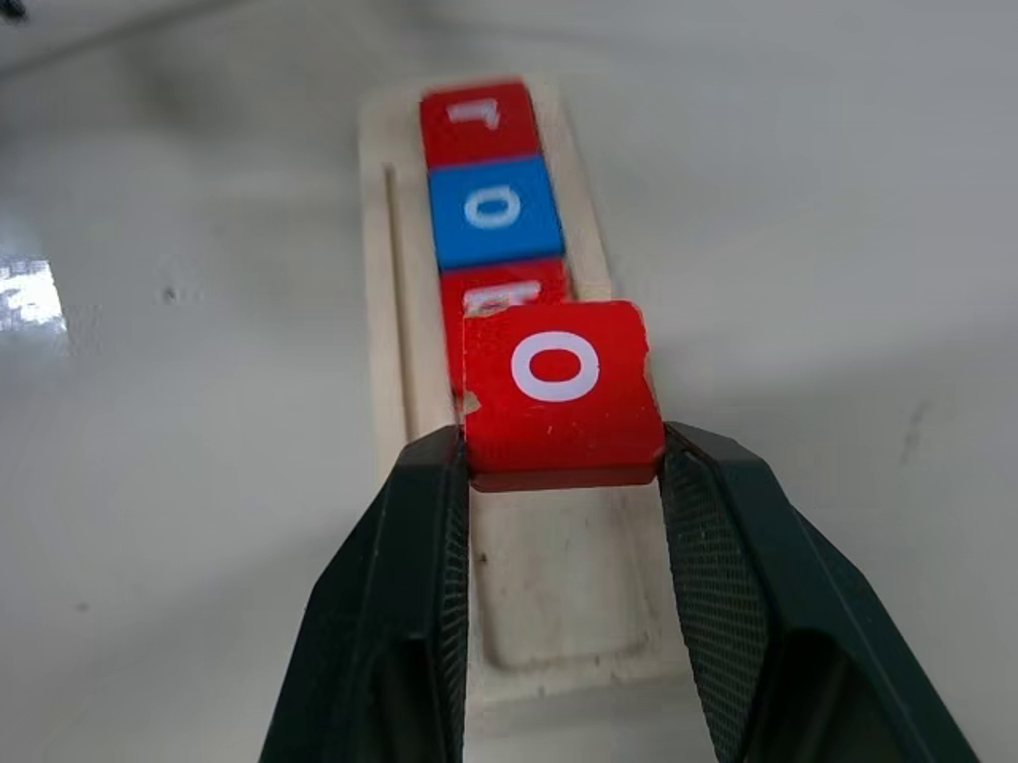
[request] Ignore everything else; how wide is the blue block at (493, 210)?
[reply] approximately 31 mm
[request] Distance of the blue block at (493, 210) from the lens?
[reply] approximately 159 mm
